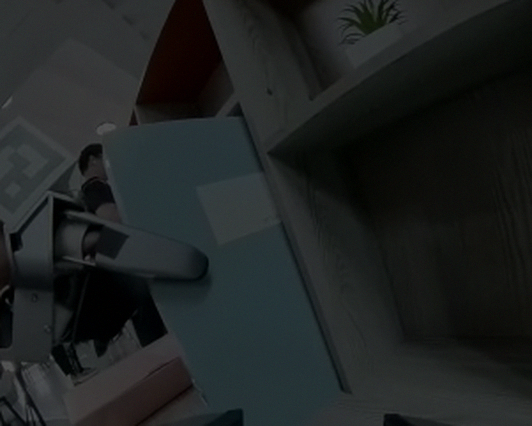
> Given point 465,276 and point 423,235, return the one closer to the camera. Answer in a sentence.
Point 465,276 sits closer.
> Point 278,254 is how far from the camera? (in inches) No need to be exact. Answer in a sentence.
The depth is 10 in.
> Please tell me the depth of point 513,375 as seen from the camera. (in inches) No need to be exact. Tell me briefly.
Close to 6 in.
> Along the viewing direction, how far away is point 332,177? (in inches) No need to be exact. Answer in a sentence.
The camera is 12 in from point 332,177.
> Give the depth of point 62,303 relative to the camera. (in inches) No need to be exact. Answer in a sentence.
I'd estimate 7 in.
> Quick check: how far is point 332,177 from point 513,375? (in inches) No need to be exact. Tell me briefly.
Roughly 11 in.
